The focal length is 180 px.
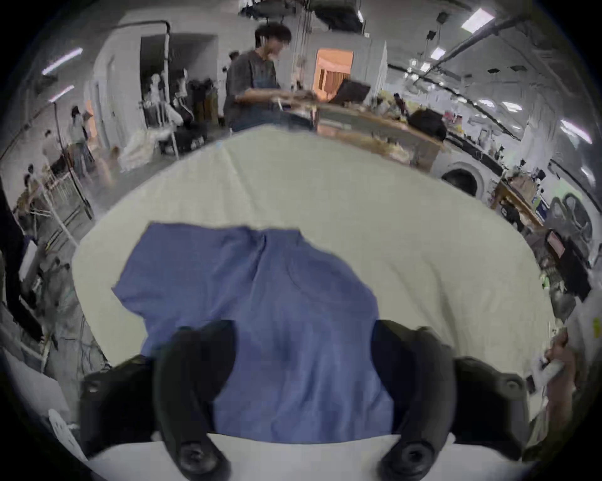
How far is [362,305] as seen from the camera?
0.236m

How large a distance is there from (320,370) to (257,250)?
191mm

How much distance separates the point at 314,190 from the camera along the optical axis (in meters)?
0.412

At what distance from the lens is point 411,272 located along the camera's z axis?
28.8 cm

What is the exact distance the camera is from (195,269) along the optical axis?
0.234 meters

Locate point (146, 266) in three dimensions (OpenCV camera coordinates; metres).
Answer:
(-0.251, 0.041, 0.216)

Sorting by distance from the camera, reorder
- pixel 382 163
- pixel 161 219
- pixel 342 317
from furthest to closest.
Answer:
1. pixel 382 163
2. pixel 161 219
3. pixel 342 317

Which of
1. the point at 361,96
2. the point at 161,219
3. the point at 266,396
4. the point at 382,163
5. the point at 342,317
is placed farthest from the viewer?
the point at 361,96

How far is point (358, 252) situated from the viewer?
11.95 inches

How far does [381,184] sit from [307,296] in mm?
442

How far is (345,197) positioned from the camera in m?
0.415

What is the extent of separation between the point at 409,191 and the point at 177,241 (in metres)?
0.649

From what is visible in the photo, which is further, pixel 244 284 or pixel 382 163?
pixel 382 163

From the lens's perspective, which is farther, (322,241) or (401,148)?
(401,148)

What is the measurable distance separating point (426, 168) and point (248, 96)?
4.244ft

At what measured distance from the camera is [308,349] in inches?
7.40

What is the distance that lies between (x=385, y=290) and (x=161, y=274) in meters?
0.352

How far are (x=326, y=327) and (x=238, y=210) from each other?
256 millimetres

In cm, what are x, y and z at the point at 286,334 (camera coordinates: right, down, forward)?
(-1.8, 11.3, 19.7)

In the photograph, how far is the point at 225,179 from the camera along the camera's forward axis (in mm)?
394

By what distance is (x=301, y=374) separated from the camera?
0.545ft

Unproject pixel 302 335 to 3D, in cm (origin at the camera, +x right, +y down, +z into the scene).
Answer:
(0.2, 11.6, 19.8)

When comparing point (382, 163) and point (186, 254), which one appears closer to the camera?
point (186, 254)
